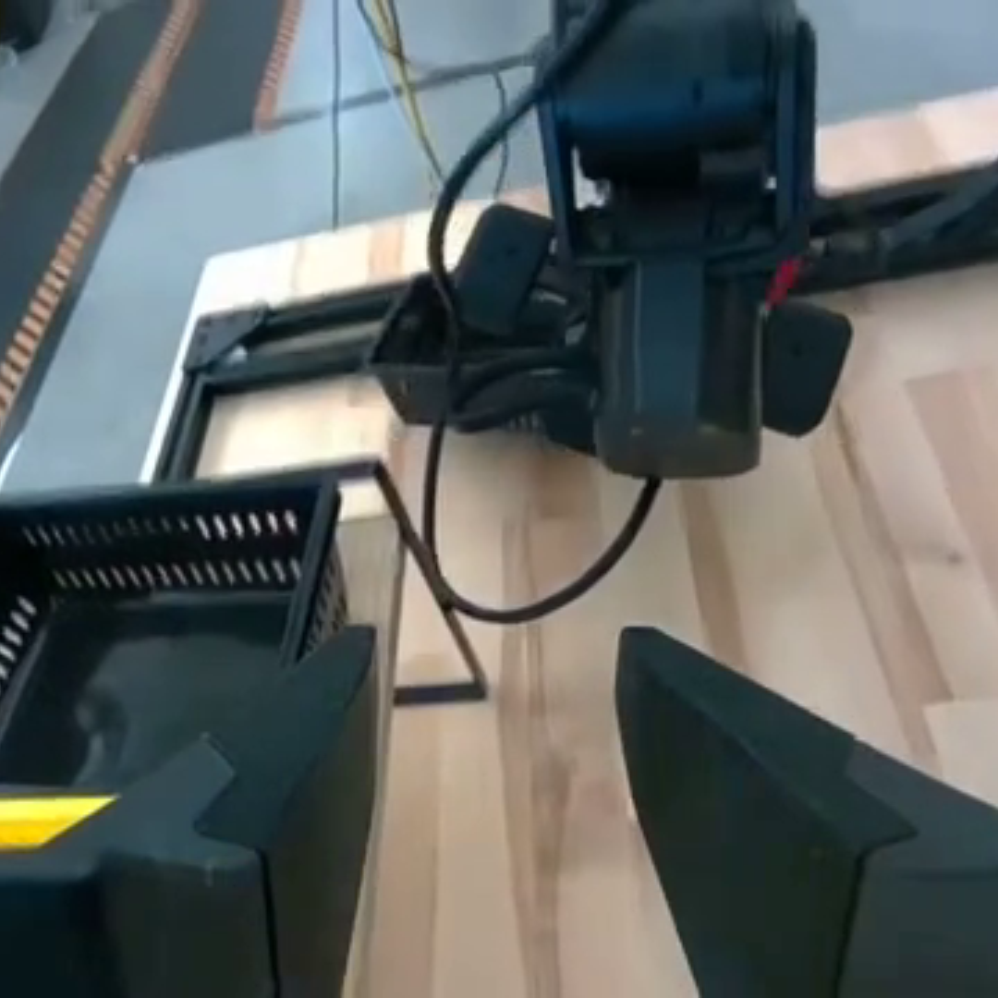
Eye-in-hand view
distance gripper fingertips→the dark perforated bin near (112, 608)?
It measures 10.9 inches.
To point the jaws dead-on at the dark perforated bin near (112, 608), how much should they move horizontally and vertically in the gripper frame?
Move 5.2 inches left and 4.0 inches down.
